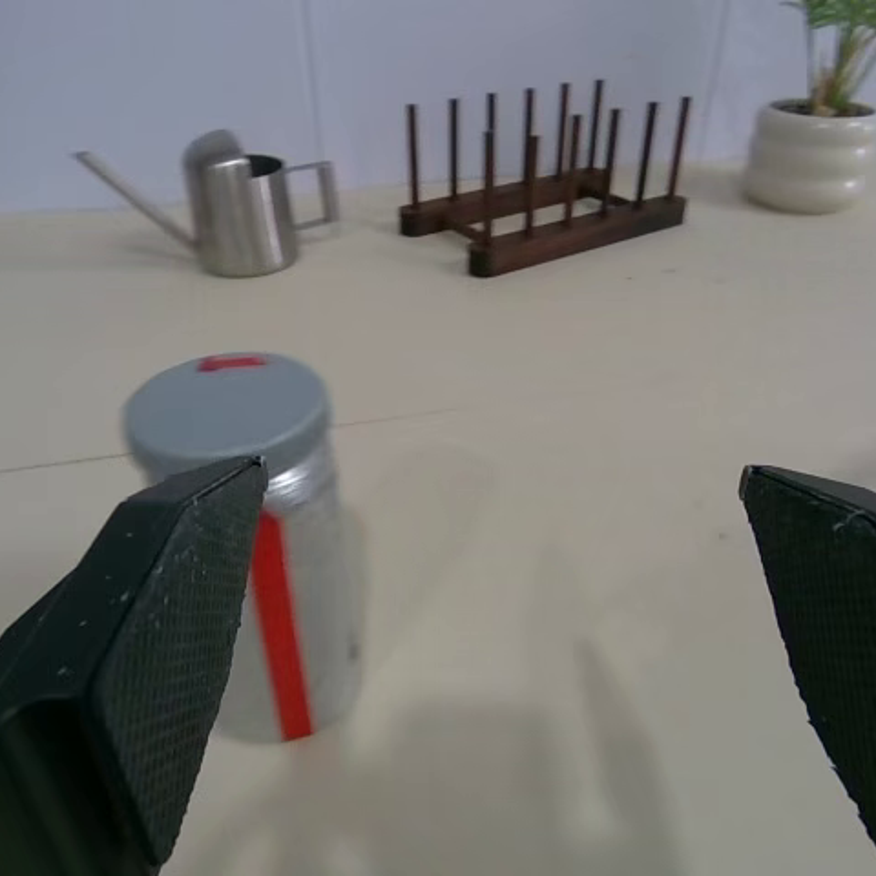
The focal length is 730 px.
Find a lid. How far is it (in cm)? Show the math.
Pixel: (210, 409)
Opposite edges: (125, 414), (329, 414)
Size in the image = 329 − 125 = 204 px
True size ≈ 4.6 cm
Distance from the camera = focal length × true size / size in the image = 730 × 4.6 / 204 = 16.5 cm
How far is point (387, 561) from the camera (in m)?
0.252
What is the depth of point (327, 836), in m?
0.178
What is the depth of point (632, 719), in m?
0.202
